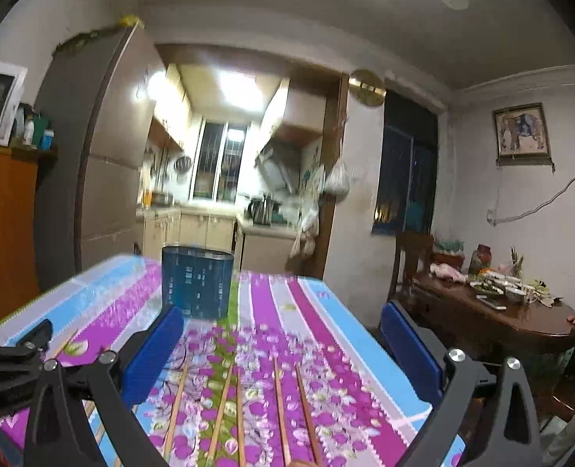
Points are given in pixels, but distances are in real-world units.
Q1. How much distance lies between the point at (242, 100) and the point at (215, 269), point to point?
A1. 3.03 meters

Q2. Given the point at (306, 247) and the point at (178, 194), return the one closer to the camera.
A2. the point at (306, 247)

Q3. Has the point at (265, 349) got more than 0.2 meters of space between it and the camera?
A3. yes

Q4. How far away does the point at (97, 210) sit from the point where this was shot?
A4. 0.82 meters

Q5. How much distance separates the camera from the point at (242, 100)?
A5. 2.80 meters

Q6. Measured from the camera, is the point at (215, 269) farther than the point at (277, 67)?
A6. no

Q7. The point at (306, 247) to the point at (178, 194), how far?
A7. 2.54 meters

